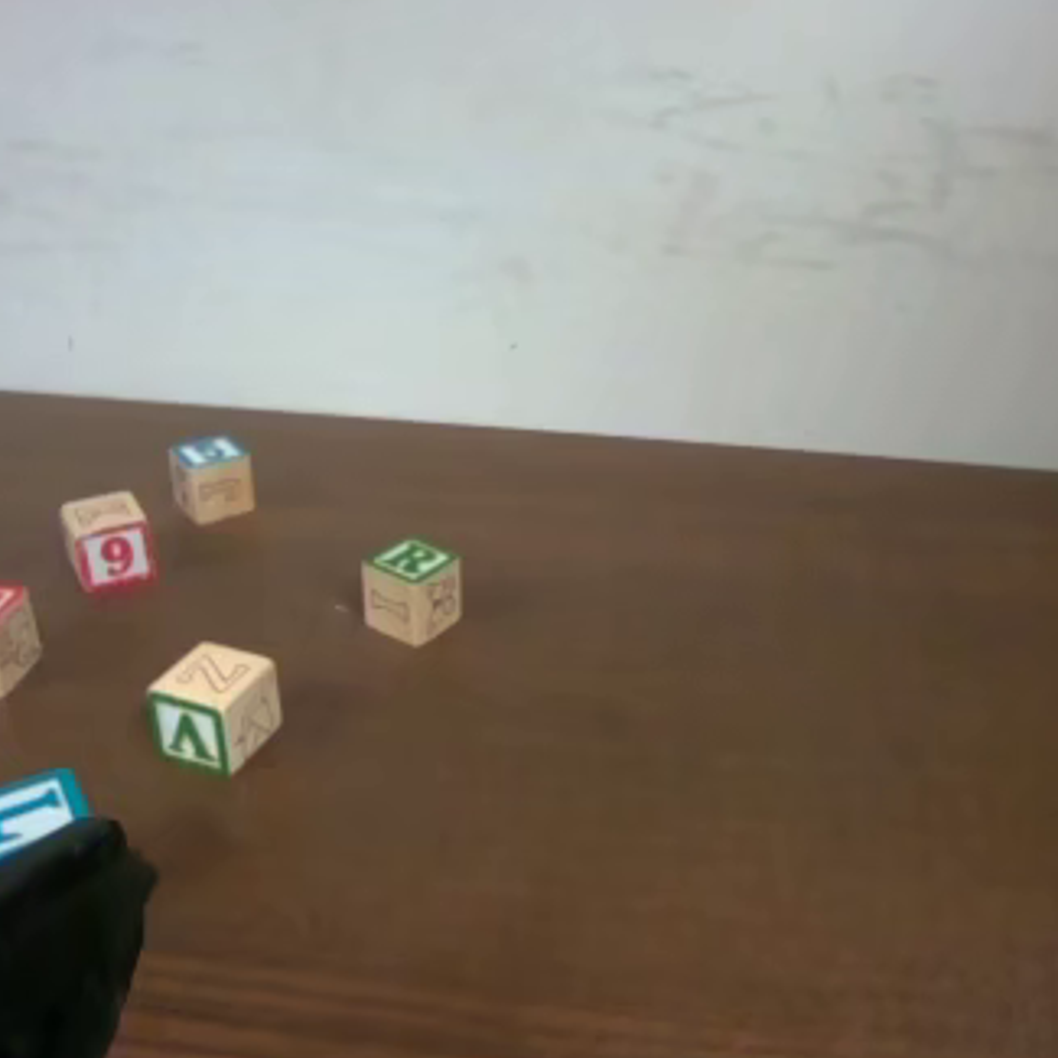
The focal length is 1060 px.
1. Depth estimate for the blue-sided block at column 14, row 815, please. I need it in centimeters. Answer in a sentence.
The blue-sided block at column 14, row 815 appears at a camera distance of 29.8cm.
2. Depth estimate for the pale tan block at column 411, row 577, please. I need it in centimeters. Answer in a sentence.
The pale tan block at column 411, row 577 appears at a camera distance of 42.6cm.
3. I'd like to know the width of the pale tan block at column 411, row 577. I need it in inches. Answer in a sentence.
Edge to edge, the pale tan block at column 411, row 577 spans 1.6in.
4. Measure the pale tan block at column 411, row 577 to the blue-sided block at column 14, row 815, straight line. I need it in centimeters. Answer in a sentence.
The pale tan block at column 411, row 577 and the blue-sided block at column 14, row 815 are 16.5cm apart.
